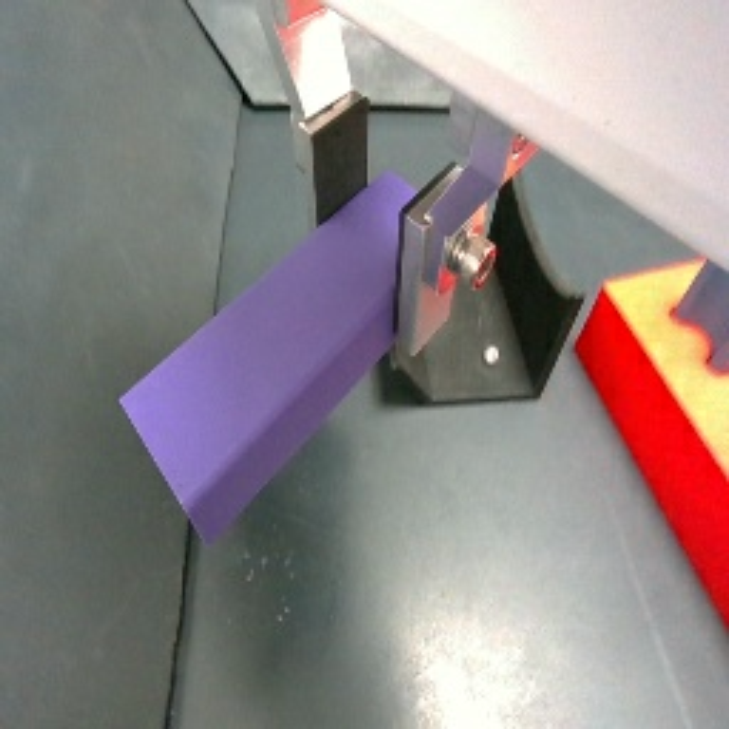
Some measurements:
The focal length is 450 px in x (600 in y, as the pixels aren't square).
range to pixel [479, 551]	9.9in
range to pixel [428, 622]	9.1in
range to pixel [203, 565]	9.5in
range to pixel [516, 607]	9.3in
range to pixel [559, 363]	12.6in
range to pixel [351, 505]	10.3in
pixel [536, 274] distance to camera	11.4in
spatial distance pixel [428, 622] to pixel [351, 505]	2.5in
